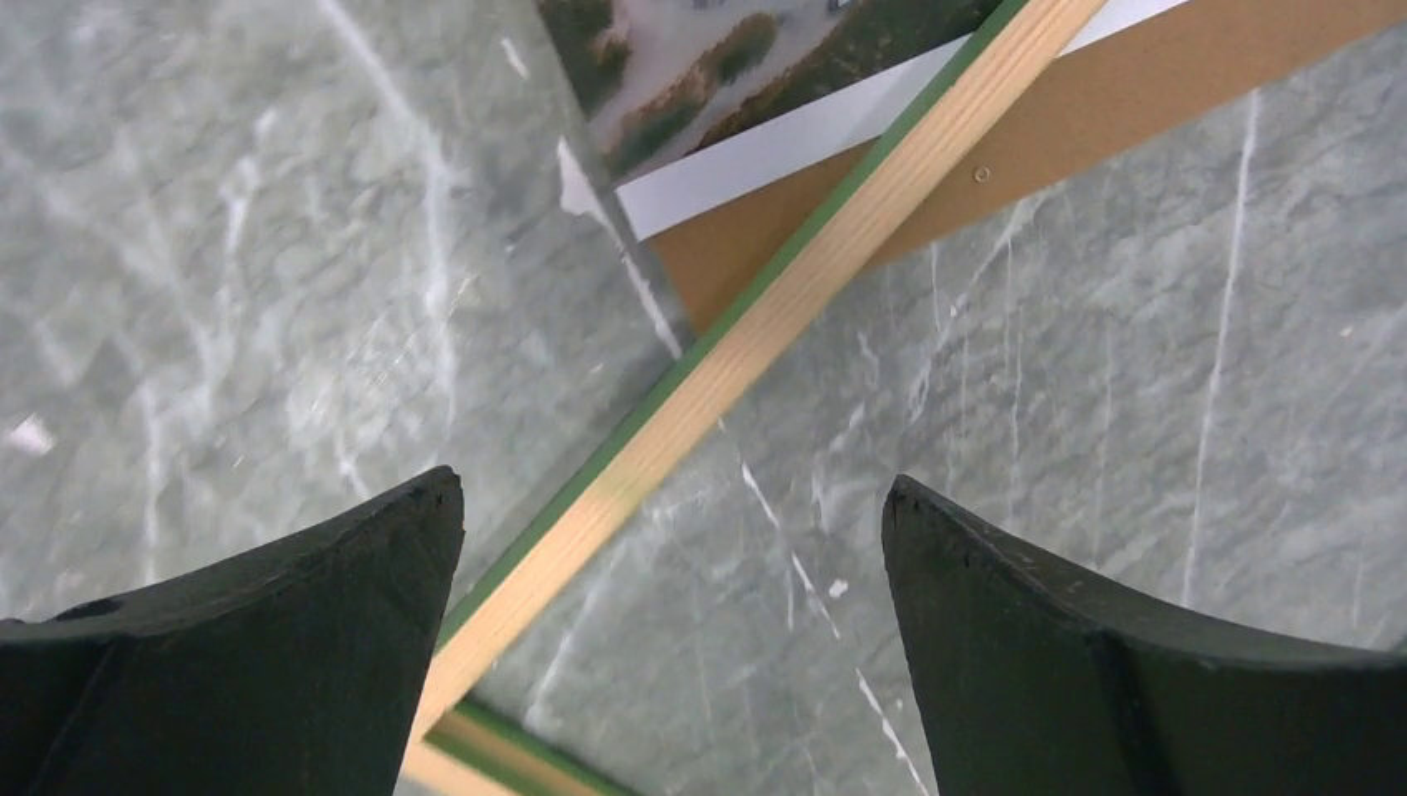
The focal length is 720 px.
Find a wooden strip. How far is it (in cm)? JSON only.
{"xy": [929, 116], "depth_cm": 18.9}
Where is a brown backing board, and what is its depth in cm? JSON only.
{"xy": [1135, 83], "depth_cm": 21.3}
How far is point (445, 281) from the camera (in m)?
0.21
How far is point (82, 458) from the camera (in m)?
0.21
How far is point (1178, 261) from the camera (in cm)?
23.6
